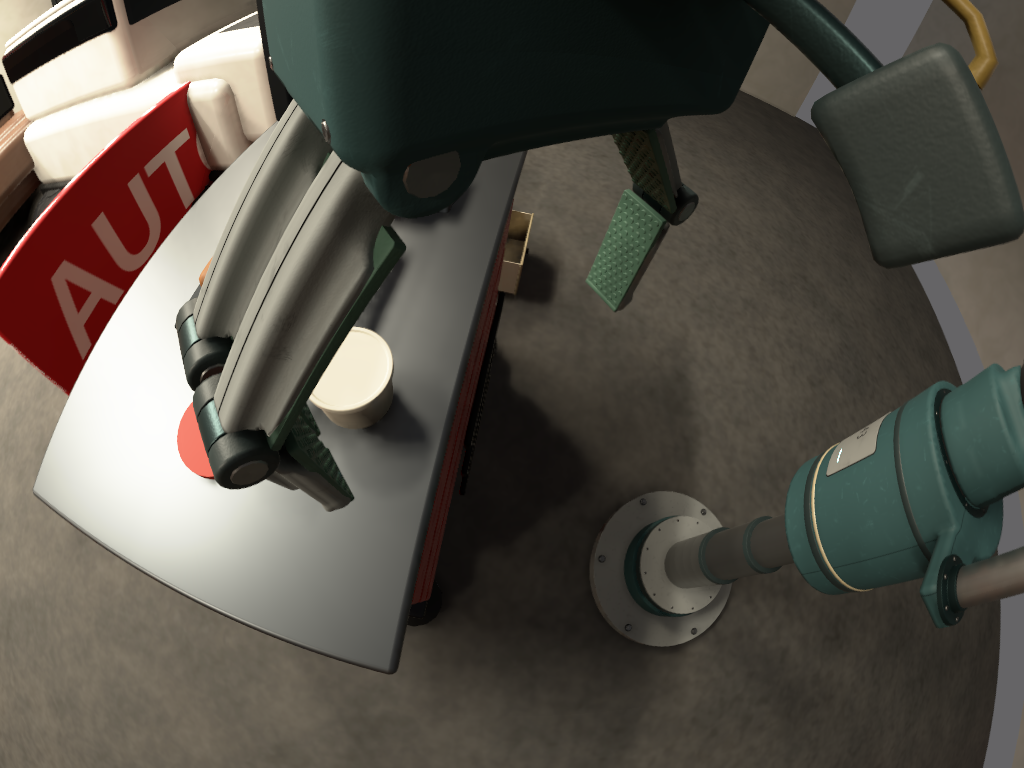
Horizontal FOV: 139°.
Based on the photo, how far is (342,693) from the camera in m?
1.000

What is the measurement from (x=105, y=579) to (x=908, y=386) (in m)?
4.497

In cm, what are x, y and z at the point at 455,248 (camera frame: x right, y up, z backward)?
(-9.5, 22.7, -68.0)

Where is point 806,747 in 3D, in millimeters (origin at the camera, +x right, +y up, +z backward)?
(1224, -1511, -977)

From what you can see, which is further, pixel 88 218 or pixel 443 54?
pixel 88 218

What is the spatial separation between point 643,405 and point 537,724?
1.244 meters

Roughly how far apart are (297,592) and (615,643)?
1.164 m

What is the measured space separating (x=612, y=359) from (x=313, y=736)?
1.802m

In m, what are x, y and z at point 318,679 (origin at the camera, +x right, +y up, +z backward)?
(-0.609, -0.930, -1.008)

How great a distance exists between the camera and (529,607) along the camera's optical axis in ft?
4.023

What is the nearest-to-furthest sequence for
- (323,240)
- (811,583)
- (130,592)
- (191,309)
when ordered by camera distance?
(323,240) < (191,309) < (811,583) < (130,592)

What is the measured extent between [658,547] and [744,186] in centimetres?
289.8

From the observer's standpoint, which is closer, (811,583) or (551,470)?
(811,583)

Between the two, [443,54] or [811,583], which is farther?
[811,583]

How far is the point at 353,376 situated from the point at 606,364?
4.495 ft

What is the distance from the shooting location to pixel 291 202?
87 millimetres

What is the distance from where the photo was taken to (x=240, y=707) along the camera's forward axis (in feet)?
2.931

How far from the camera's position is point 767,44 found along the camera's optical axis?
141.54 inches

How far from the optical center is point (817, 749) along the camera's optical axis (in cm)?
96.6

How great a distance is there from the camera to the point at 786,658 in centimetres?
118.3

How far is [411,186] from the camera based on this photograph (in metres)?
0.061

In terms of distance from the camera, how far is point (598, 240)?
6.810 feet

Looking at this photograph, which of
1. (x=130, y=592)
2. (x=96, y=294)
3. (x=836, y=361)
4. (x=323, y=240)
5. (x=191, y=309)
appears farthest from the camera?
(x=836, y=361)
